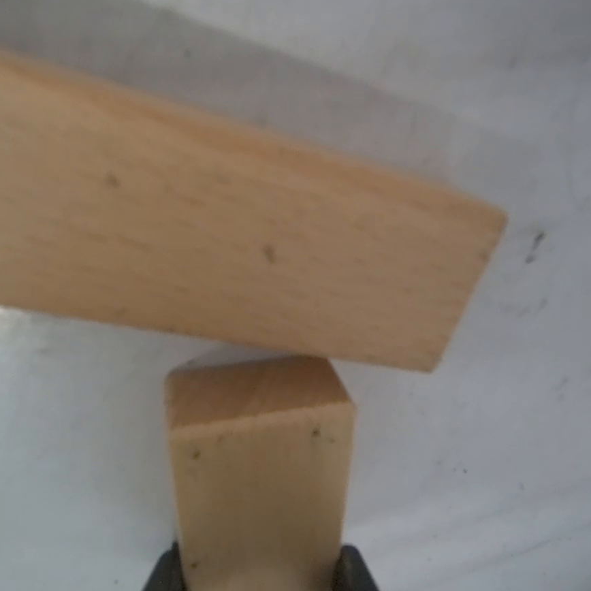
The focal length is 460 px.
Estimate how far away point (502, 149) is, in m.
0.067
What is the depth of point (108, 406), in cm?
7.7
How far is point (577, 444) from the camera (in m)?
0.104
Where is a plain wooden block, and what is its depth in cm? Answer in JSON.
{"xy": [261, 422], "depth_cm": 7.0}
